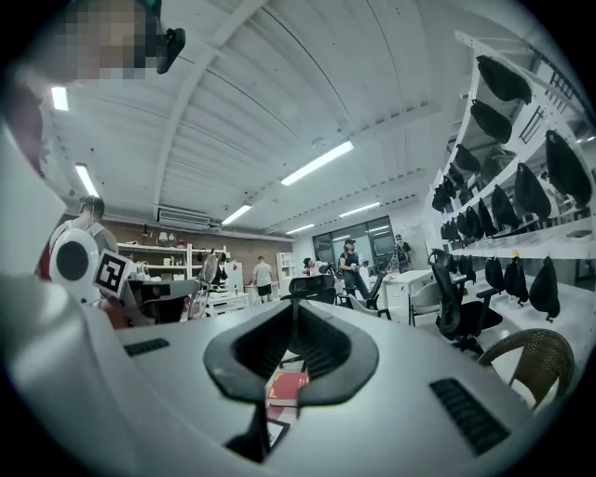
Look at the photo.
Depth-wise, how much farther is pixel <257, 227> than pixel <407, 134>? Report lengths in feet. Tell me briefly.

Close to 11.2 ft.

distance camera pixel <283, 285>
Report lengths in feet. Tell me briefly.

Approximately 15.5 ft.

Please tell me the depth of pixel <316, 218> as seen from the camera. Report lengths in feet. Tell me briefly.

Approximately 15.1 ft.

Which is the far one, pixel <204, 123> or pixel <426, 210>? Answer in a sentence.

Pixel <426, 210> lies farther out.

